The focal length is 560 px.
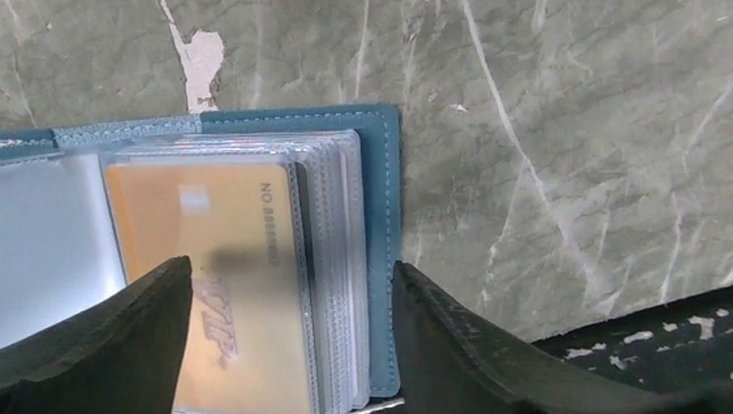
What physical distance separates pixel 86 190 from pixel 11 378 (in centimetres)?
10.3

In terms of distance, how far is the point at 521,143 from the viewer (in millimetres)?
176

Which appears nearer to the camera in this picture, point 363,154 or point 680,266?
point 363,154

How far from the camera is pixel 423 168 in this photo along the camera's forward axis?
17.6 cm

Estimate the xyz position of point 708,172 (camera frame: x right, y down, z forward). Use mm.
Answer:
(106, -11, 184)

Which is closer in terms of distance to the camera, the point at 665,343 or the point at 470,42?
the point at 470,42

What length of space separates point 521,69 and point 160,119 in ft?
0.350

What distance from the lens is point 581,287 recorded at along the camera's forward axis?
0.645ft

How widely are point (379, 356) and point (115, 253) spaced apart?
0.094m

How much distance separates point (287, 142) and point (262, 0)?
4.1cm

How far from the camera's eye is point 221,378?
0.176 metres

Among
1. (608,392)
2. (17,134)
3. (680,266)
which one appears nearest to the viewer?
(608,392)

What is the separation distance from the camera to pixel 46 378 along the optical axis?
0.068 meters

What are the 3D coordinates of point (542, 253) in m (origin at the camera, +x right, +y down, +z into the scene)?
(0.057, 0.015, 0.191)

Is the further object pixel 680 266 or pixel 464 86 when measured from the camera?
pixel 680 266

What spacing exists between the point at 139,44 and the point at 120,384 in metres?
0.104

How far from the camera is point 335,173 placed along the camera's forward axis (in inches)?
6.07

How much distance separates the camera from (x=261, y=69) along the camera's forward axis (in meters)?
0.161

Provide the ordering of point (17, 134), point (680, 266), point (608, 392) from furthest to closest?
point (680, 266) → point (17, 134) → point (608, 392)

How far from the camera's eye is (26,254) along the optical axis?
0.160m

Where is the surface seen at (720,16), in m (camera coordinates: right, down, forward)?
(0.099, -0.054, 0.166)

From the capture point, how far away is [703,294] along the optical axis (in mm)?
202
